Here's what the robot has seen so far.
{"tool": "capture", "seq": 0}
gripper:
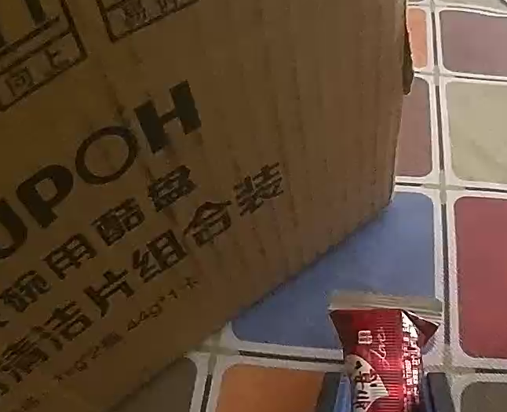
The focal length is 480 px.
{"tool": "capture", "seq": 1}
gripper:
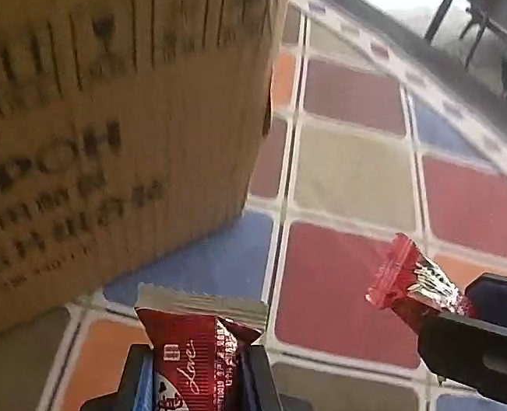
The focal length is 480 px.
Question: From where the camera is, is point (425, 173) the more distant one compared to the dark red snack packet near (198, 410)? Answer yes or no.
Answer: Yes.

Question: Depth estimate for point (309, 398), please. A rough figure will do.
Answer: That's 18 cm.

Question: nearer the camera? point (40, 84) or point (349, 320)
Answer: Point (40, 84) is closest.

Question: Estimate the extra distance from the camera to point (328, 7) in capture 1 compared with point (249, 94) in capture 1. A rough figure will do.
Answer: Something like 23 cm.

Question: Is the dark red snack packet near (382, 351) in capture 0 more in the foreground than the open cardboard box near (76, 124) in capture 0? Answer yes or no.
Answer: No.

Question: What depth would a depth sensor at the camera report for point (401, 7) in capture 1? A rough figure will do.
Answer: I'd say 206 cm.

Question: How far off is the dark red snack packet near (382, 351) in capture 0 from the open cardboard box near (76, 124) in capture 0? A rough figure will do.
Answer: I get 9 cm.

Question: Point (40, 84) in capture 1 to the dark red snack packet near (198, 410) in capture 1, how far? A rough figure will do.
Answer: Estimated: 9 cm.

